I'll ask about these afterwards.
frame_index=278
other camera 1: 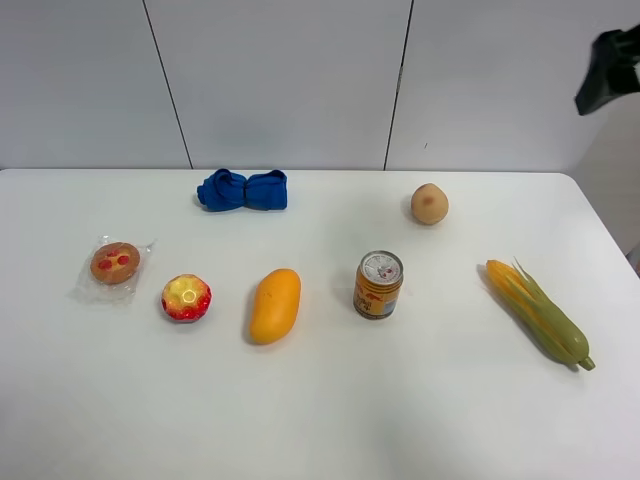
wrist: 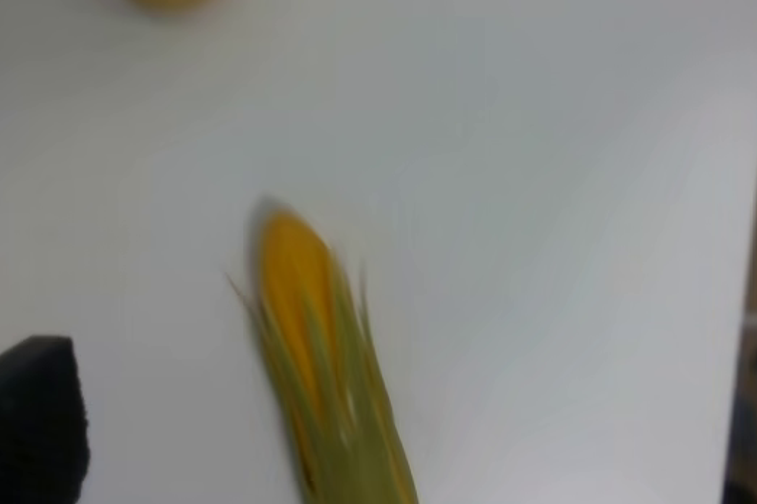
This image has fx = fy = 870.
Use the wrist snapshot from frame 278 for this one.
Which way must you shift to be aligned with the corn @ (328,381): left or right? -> left
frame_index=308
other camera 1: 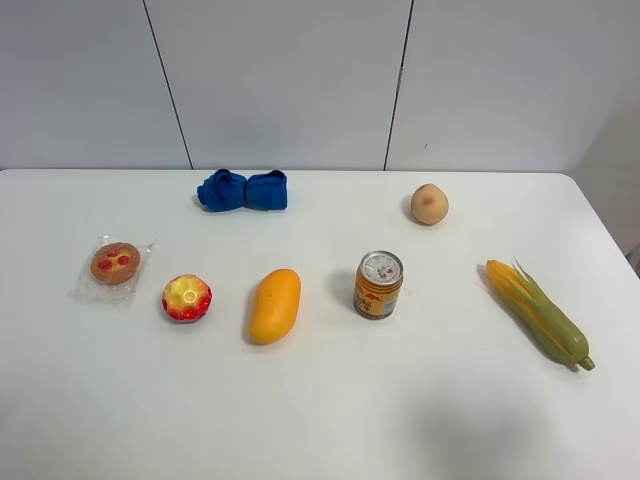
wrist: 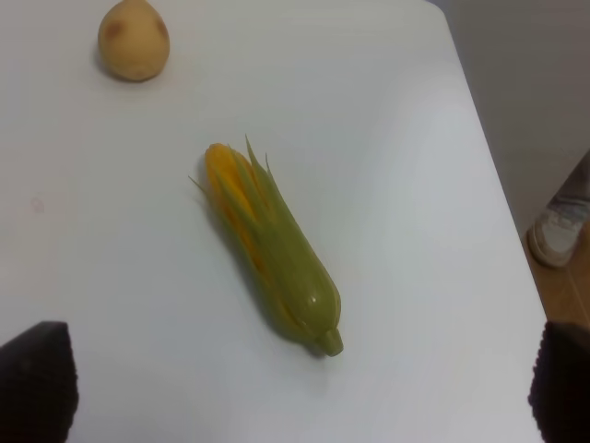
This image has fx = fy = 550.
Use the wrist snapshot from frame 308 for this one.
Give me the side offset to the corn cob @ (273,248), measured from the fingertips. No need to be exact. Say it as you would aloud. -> seventeen millimetres to the left
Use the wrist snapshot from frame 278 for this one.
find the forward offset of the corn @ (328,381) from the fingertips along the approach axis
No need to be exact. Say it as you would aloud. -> two hundred twenty-nine millimetres
